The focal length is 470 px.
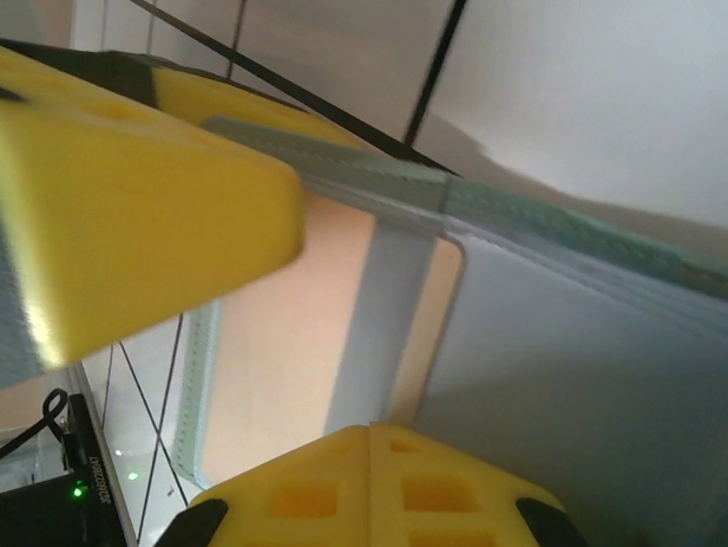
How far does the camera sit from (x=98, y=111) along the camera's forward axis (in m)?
0.063

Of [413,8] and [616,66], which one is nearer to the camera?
[616,66]

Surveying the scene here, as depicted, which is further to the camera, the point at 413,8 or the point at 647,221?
the point at 413,8

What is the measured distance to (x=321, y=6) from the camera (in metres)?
0.131

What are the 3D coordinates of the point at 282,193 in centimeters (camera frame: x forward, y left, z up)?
(6.9, 1.2, 1.2)

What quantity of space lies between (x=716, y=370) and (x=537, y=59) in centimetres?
5.8

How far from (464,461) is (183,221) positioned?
5.5cm

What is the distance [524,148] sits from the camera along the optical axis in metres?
0.087

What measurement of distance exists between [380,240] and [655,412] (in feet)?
0.181

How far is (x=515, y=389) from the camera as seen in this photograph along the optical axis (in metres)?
0.081

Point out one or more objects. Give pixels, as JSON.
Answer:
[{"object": "glossy tan credit card", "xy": [325, 344]}]

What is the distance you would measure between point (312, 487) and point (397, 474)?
0.043 ft

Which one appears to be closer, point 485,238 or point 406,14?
point 485,238

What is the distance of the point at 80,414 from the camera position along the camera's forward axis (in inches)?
15.43

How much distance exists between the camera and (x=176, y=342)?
227 millimetres

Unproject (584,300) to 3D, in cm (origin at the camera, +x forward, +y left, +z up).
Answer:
(7.4, -3.5, -0.4)

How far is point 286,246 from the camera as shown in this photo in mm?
70

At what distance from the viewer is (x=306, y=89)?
0.453ft
